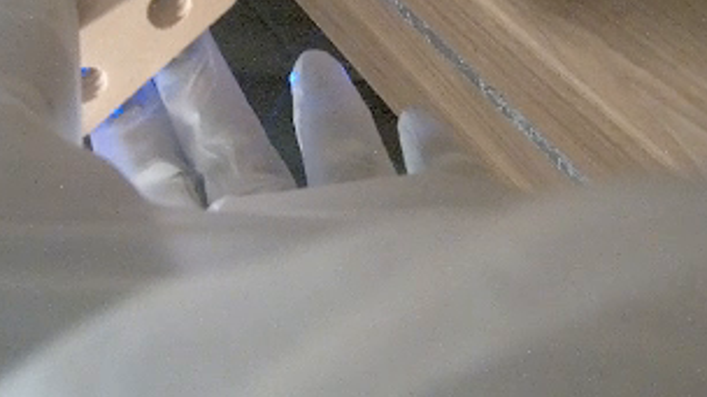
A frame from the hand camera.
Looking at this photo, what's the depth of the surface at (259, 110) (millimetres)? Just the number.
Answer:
651
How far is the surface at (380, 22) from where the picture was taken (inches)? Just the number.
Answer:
16.0
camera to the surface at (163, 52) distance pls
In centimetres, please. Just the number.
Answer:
13.1
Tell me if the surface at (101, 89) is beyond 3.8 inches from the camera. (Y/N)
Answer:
Y
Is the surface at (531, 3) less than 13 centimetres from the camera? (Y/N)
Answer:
N
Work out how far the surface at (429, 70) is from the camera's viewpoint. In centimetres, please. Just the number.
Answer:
38.5
